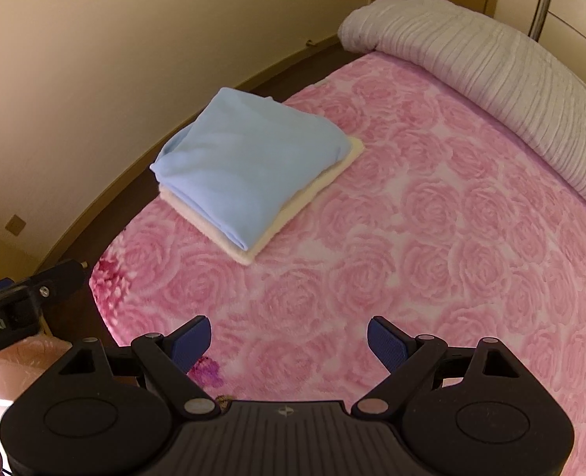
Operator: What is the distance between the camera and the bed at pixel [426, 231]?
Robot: About 18.2 inches.
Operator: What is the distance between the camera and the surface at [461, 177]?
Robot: About 20.0 inches.
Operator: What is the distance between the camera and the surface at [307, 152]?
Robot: About 17.9 inches.
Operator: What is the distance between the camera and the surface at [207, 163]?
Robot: About 17.0 inches.
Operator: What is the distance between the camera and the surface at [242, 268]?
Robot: About 17.6 inches.
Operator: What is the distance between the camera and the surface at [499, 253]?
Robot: About 17.2 inches.
